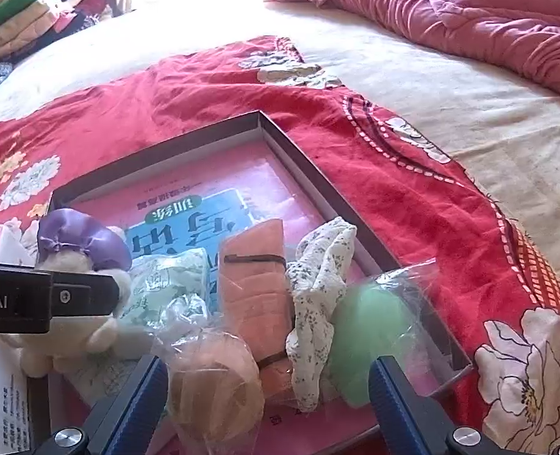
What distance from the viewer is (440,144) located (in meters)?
0.33

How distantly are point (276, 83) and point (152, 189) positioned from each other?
0.830ft

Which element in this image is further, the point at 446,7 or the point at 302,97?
the point at 446,7

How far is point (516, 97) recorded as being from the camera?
40.3cm

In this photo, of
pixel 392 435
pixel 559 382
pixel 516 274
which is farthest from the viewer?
pixel 516 274

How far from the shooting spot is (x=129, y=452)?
0.07 m

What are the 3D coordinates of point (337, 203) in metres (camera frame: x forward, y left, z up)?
(0.257, -0.039, 0.017)

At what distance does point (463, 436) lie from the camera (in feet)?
0.22

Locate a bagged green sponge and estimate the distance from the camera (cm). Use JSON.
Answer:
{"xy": [366, 327], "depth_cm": 16.2}

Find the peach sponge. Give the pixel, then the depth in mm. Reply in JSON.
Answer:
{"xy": [216, 388], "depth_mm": 134}

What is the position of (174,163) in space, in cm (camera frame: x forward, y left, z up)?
(35.6, 10.3, 6.4)

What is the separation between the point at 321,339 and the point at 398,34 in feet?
2.23

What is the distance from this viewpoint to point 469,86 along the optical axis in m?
0.43

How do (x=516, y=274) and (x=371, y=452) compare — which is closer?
(x=371, y=452)

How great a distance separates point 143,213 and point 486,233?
274 millimetres

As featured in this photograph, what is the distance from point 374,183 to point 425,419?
23.3 centimetres

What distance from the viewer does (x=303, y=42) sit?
25.26 inches

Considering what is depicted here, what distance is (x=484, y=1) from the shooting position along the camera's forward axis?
492 mm

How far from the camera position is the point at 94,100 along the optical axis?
0.58m
